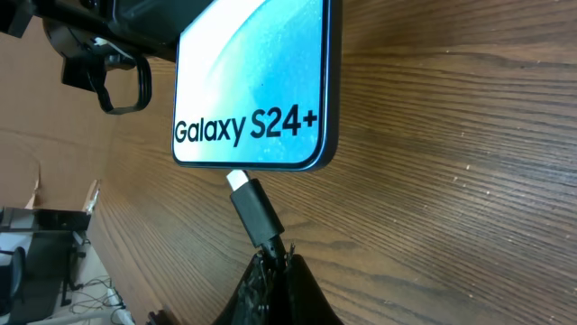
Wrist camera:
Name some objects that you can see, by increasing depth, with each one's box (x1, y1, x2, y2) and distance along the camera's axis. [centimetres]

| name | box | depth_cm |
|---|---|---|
| blue smartphone | [172, 0, 342, 171] | 9.0 |
| black phone holder | [0, 0, 212, 115] | 16.5 |

